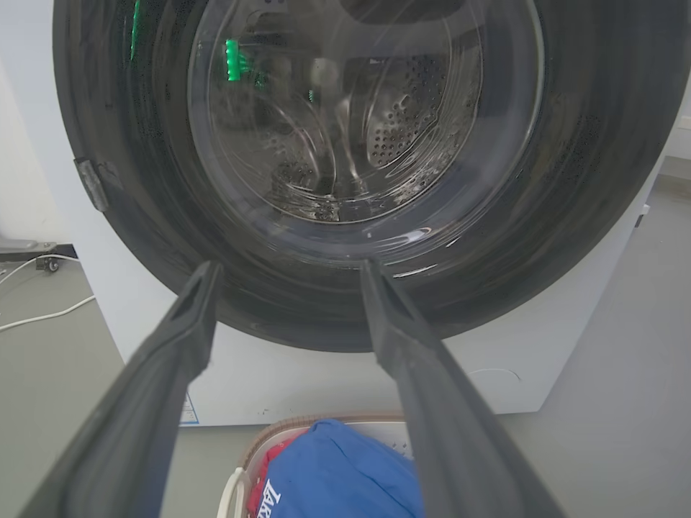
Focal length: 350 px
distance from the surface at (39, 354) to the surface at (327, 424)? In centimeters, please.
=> Just about 70.0 centimetres.
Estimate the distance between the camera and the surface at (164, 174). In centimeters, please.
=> Depth: 29.9 centimetres.
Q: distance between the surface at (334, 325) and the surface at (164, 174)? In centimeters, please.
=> About 23.1 centimetres.
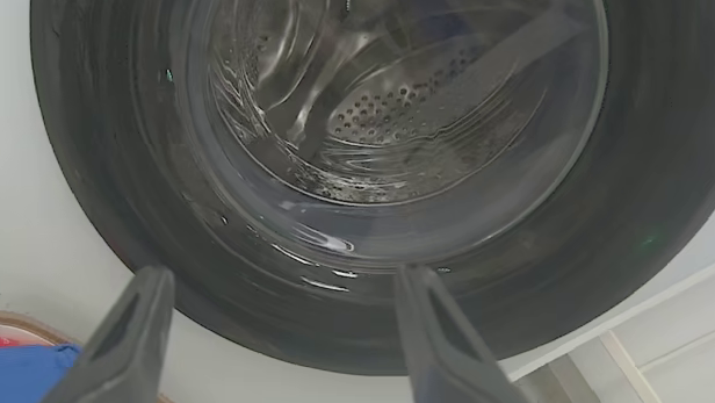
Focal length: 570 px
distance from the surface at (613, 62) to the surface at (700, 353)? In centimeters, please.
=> Just about 162.9 centimetres.
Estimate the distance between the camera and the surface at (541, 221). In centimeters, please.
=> Depth: 46.3 centimetres.
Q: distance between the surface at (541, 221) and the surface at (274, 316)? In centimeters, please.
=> About 23.3 centimetres.
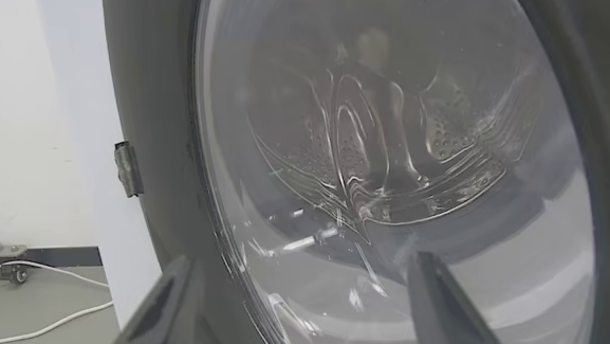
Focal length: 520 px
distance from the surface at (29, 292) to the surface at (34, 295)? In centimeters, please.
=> Just about 2.1 centimetres.
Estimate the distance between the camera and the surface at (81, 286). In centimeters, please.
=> Depth: 115.0 centimetres.
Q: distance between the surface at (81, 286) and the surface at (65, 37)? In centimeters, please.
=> About 85.2 centimetres.
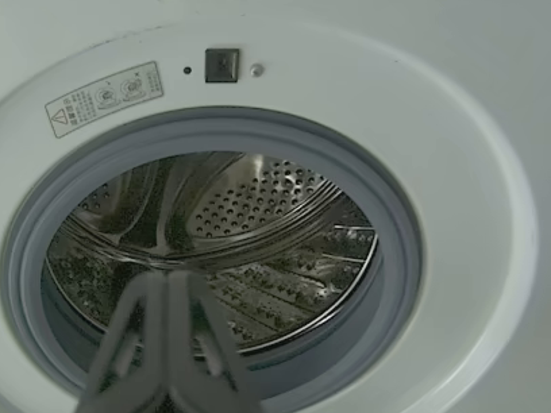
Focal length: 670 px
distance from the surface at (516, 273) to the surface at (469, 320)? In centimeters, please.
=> Just about 6.1 centimetres.
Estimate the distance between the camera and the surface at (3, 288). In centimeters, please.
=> Depth: 50.7 centimetres.
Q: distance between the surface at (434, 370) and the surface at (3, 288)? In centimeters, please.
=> About 38.8 centimetres.
